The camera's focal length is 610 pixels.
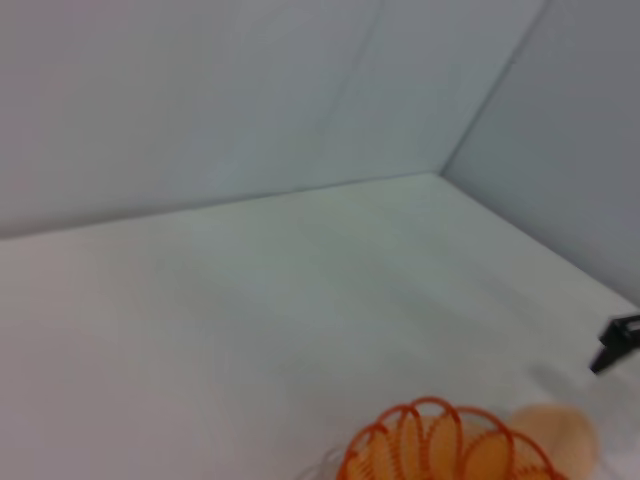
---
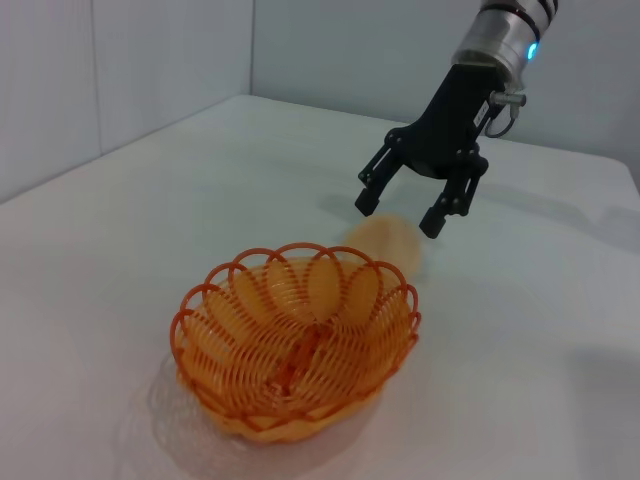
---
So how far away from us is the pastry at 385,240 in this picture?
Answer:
47.6 cm
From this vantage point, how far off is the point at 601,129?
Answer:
84.1 cm
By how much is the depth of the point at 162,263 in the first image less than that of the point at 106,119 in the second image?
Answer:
22.7 cm
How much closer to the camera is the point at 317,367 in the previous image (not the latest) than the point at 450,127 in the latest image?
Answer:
7.6 cm
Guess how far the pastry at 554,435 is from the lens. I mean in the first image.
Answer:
42.0 cm
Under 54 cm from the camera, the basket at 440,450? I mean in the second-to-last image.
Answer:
Yes
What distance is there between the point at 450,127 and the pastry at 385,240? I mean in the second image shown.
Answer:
10.1 cm
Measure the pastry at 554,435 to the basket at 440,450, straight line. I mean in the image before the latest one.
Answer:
12.4 cm
